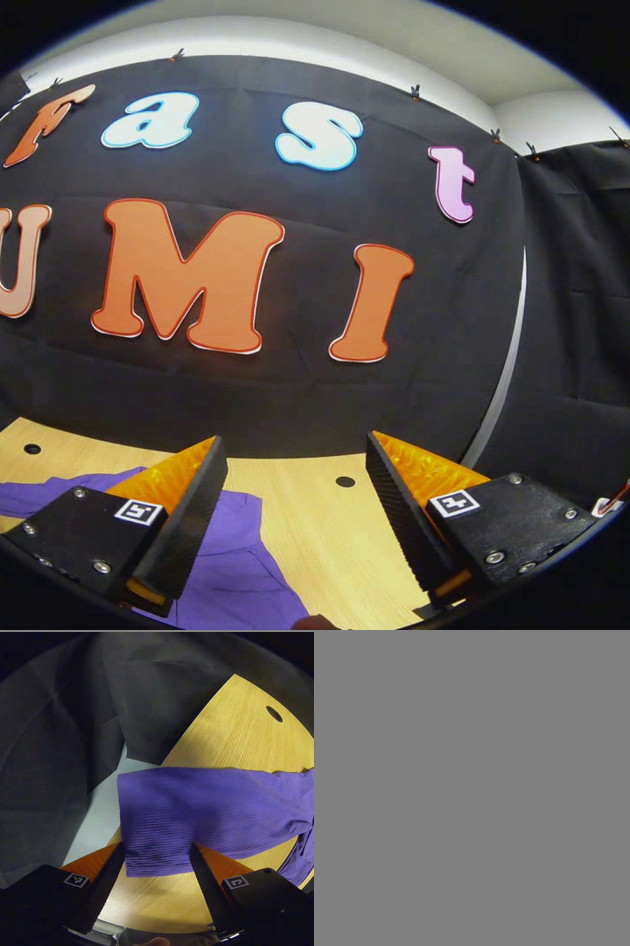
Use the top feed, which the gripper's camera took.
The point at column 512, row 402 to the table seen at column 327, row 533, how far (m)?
0.754 m
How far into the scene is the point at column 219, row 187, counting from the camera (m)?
0.459 m
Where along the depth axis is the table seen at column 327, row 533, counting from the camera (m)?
0.406 m
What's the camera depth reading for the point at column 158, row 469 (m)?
0.092 m
